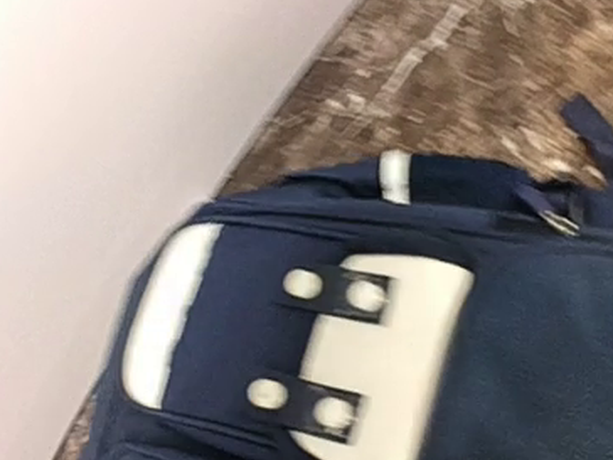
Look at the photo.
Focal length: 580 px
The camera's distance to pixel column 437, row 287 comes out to 10.5 inches.
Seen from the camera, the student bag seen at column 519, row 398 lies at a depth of 8.5 inches.
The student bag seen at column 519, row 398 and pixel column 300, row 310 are 4.6 inches apart.
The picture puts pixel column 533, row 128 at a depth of 15.9 inches.
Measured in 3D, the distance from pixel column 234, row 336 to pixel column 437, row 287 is 4.2 inches.
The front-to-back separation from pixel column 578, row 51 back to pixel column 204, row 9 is 5.9 inches.
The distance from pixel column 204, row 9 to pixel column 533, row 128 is 13.9 inches.
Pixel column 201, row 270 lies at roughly 12.8 inches from the camera.
